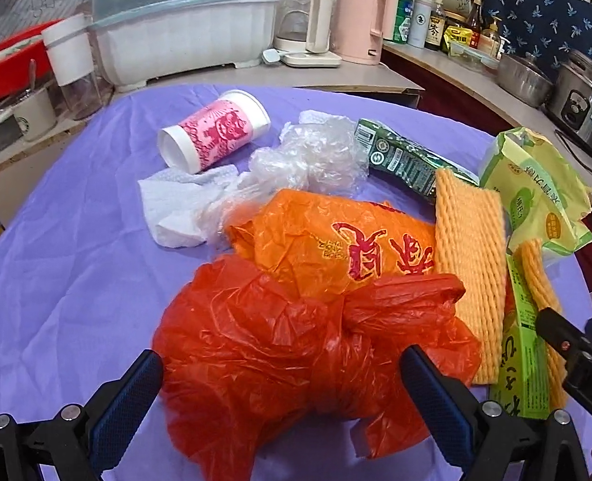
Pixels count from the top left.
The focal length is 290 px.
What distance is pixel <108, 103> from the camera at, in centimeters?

around 44.4 centimeters

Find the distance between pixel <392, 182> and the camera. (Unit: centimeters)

around 27.0 centimeters

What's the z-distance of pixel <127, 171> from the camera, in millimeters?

around 248 millimeters

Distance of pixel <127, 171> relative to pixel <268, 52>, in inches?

around 18.4 inches

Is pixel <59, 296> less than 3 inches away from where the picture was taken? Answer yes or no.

no

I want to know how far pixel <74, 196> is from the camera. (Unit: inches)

around 8.8 inches

